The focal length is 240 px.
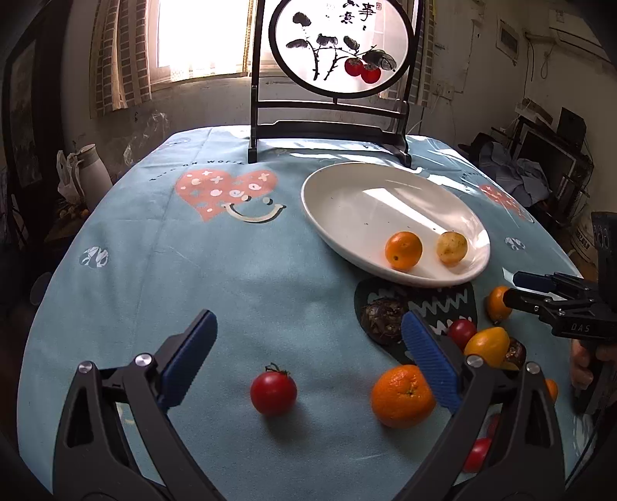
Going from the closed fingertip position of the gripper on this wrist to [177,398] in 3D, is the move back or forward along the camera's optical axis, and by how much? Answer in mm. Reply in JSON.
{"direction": "back", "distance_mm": 69}

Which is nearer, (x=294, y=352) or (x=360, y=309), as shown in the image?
(x=294, y=352)

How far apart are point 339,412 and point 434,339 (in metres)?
0.099

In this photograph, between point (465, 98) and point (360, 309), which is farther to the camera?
point (465, 98)

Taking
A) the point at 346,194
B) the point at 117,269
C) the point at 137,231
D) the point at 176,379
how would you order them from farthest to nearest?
1. the point at 346,194
2. the point at 137,231
3. the point at 117,269
4. the point at 176,379

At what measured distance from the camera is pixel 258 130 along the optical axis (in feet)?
1.465

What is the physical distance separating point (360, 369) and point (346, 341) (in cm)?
2.7

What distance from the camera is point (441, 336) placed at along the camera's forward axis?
8.2 cm

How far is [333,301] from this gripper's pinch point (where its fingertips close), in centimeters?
8.1

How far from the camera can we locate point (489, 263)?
25.6 centimetres

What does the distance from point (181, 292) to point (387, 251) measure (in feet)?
0.653

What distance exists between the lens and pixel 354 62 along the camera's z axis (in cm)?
38.1

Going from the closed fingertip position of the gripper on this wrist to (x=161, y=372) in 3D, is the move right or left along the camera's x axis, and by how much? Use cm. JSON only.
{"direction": "left", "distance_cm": 5.0}

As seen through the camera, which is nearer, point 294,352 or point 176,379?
point 176,379

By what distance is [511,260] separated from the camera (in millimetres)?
261

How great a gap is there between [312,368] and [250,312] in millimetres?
69

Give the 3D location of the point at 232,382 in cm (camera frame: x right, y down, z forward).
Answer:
(-5.5, 9.9, 14.2)

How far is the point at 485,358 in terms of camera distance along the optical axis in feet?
0.403

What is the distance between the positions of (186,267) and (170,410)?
0.447 ft

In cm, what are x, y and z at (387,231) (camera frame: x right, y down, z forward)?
(9.7, -1.5, 28.0)

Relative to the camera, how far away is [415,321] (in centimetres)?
9.8

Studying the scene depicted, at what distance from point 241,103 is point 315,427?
114.5 cm

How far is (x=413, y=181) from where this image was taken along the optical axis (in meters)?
0.366

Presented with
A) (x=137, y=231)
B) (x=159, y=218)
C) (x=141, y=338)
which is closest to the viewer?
(x=141, y=338)

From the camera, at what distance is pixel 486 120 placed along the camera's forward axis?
1.053 metres

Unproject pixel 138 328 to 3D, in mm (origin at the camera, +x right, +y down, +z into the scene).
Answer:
(-145, 72, 155)

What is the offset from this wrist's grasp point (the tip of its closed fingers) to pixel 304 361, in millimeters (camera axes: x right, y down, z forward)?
(-3, 53, 31)
